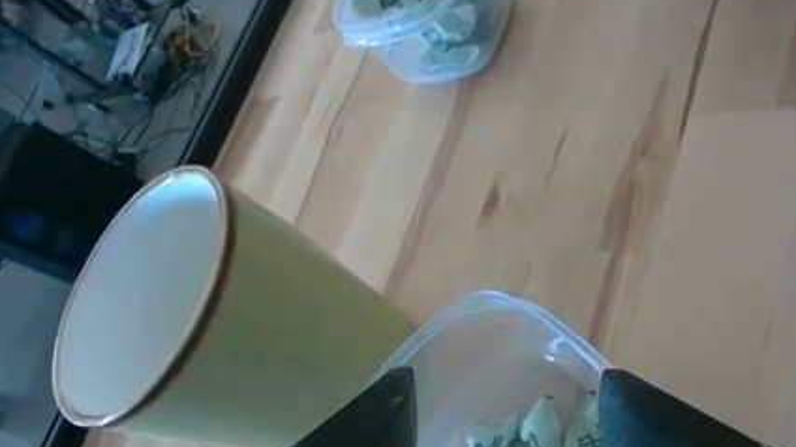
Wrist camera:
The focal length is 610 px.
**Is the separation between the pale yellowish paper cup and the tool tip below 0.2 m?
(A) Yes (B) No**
A

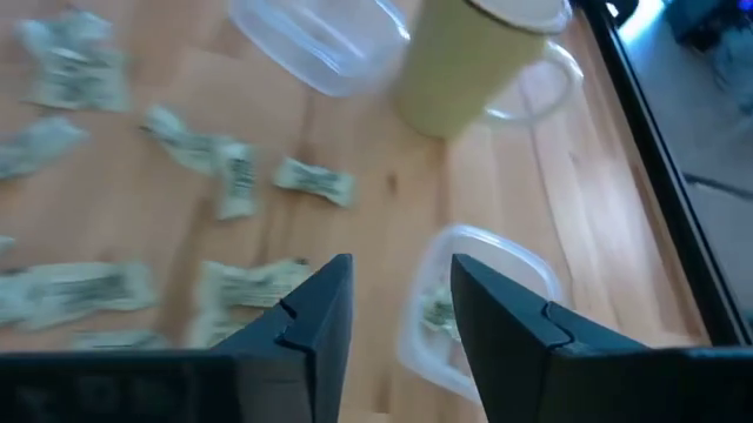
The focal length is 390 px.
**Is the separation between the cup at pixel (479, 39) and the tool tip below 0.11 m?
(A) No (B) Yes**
A

